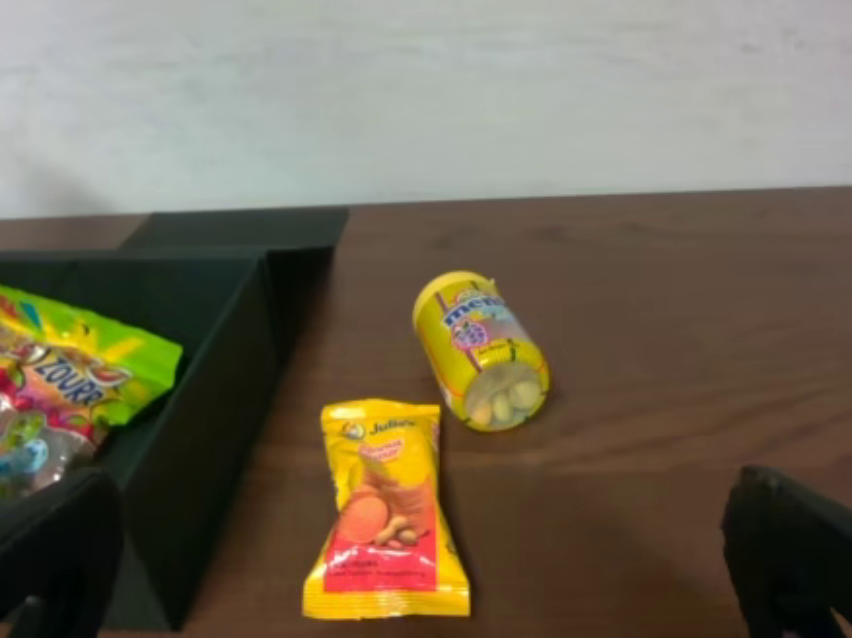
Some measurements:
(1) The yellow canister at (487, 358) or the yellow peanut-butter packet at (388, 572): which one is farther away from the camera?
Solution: the yellow canister
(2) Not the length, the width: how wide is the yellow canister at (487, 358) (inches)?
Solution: about 2.0 inches
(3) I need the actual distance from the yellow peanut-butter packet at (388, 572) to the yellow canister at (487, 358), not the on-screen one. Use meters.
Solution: about 0.110 meters
